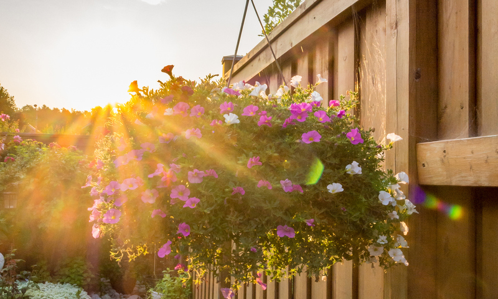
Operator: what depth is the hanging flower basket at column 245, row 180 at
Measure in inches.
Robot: 37.0
